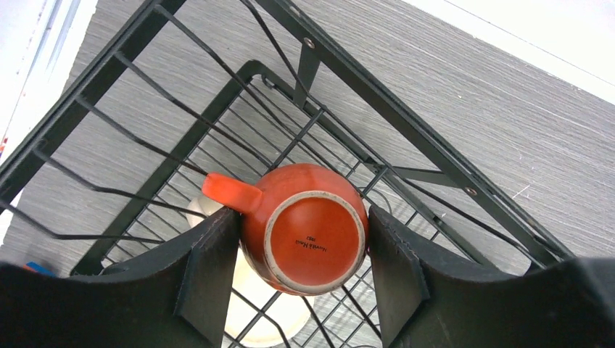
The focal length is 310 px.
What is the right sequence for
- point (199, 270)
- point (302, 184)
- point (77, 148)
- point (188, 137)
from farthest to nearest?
point (77, 148)
point (188, 137)
point (302, 184)
point (199, 270)

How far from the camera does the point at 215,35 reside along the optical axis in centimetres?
35.4

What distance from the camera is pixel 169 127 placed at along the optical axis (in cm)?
35.9

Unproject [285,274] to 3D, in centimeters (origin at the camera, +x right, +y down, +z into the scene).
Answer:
(-0.8, 3.7, 11.8)

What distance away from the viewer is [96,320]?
0.052 m

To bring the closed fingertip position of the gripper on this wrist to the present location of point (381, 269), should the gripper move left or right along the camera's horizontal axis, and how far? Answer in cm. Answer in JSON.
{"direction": "right", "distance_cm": 3.0}

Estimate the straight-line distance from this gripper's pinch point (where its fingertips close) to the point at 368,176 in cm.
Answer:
21.8

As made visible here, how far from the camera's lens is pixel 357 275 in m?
0.360

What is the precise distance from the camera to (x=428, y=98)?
375 mm

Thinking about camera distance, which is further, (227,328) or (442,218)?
(442,218)

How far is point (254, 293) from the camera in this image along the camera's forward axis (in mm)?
185

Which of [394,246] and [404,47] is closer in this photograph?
[394,246]

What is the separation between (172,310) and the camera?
2.93 inches

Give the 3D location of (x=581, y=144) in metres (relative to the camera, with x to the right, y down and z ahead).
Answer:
(0.345, -0.040, 0.391)

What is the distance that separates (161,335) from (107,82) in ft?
0.353

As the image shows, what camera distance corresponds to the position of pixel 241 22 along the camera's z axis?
13.97 inches

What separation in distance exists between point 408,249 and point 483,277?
0.028m

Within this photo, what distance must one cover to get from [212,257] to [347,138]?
9.44 inches

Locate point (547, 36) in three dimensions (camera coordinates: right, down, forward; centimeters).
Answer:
(30.0, -17.4, 38.6)

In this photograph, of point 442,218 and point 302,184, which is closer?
point 302,184

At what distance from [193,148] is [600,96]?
0.496 metres

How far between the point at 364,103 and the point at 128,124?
274mm

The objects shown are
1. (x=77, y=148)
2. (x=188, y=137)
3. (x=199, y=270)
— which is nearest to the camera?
(x=199, y=270)

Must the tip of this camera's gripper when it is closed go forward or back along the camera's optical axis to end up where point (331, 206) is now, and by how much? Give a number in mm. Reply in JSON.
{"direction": "back", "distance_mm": 29}

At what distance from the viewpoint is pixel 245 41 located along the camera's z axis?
357 mm

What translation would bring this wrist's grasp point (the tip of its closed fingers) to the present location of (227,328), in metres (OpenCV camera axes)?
(-0.044, 0.071, 0.031)

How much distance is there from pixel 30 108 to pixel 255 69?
0.271 meters
